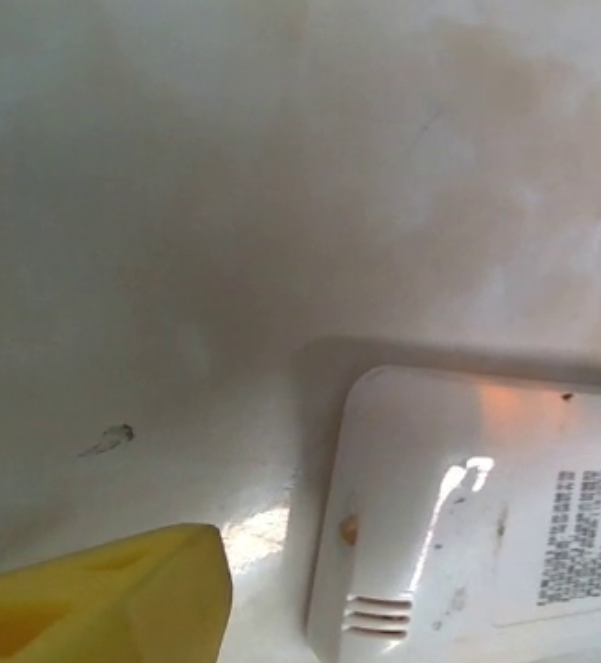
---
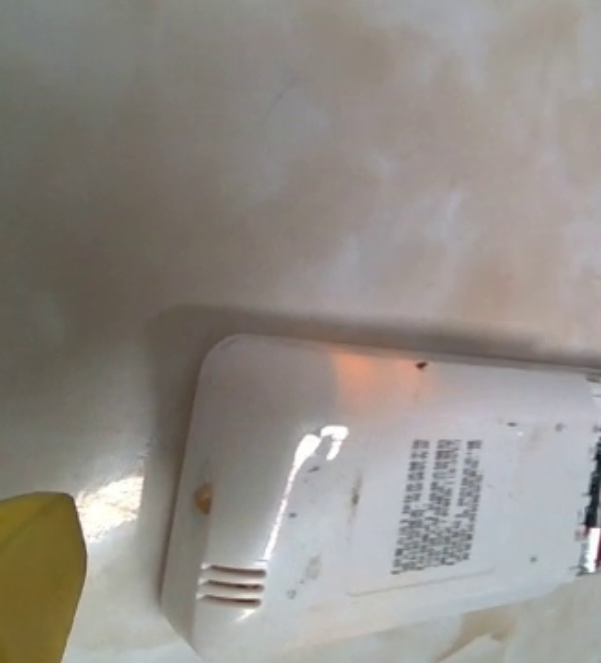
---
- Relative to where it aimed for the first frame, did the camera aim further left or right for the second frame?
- Right
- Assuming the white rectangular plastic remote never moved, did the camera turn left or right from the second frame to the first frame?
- Left
